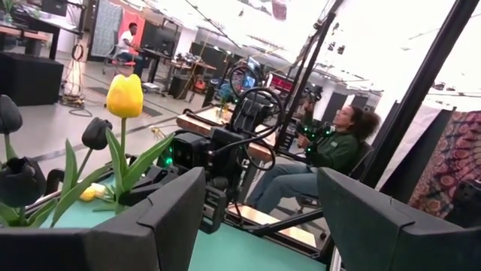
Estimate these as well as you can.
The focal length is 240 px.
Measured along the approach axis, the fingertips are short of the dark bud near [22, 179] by 8.1 cm.
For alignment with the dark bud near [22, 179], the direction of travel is left.
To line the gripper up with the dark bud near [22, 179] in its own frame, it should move 19.5 cm to the left and 4.7 cm down.
